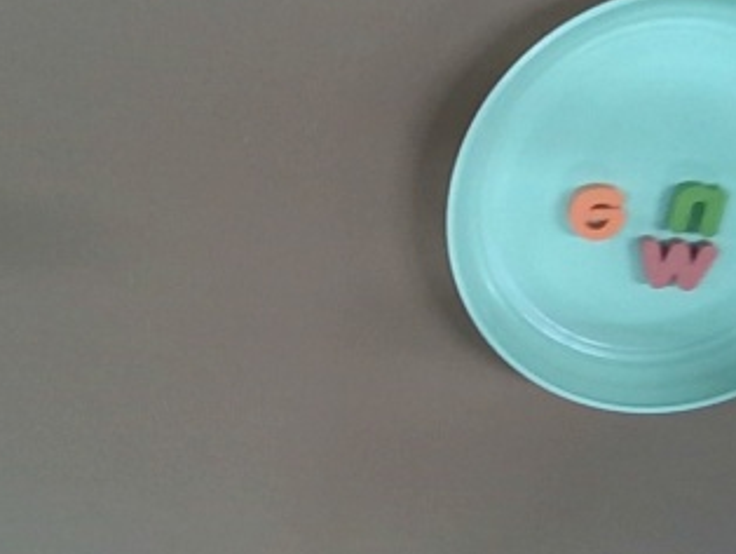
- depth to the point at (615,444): 0.467 meters
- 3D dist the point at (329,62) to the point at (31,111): 0.133 meters
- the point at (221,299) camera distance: 0.439 meters
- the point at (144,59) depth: 0.394 meters
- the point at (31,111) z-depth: 0.404 meters
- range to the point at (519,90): 0.379 meters
